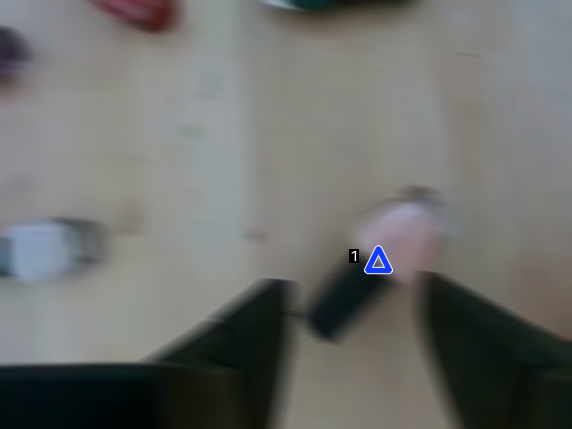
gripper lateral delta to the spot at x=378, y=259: right by 0.9 cm
